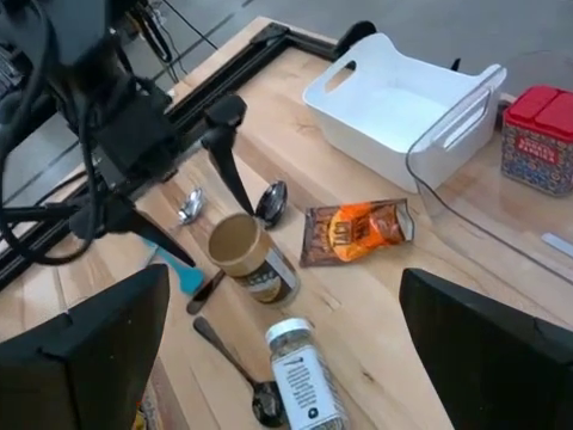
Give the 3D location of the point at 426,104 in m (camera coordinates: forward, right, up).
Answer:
(0.522, 0.181, 0.144)

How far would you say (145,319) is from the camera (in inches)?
3.34

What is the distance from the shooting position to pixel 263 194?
51.2cm

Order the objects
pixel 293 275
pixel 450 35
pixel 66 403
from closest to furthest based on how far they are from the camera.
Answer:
pixel 66 403 → pixel 293 275 → pixel 450 35

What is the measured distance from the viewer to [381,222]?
0.419 metres

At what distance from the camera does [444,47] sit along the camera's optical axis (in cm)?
191.3

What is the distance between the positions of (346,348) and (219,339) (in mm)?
147

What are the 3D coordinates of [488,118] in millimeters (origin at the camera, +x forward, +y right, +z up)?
(420, 208, 99)

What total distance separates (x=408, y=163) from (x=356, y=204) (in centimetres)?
9.4

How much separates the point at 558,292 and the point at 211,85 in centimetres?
62.6

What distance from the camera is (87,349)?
0.201 feet

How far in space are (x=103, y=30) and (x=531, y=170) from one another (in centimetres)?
39.4

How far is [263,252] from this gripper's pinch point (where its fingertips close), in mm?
258

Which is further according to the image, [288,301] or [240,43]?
[240,43]

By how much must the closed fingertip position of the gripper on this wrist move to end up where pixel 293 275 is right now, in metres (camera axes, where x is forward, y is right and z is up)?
(0.318, 0.006, -0.047)

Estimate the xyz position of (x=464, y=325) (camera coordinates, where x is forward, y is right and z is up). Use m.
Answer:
(0.082, 0.036, -0.023)

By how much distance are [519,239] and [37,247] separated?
2.359ft

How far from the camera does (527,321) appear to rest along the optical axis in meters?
0.076

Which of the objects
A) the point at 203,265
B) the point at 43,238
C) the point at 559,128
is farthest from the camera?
the point at 43,238

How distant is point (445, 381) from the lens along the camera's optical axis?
89 mm

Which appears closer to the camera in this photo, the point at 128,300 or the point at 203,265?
the point at 128,300

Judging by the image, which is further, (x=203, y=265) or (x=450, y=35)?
(x=450, y=35)

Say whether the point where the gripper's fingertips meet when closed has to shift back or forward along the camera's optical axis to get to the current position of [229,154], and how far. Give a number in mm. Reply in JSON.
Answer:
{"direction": "forward", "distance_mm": 227}

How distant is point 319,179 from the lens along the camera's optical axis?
0.524m

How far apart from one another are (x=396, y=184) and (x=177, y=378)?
340mm

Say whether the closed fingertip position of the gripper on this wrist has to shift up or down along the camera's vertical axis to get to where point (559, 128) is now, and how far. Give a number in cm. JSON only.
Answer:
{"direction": "up", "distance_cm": 9.1}

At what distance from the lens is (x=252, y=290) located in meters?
0.397
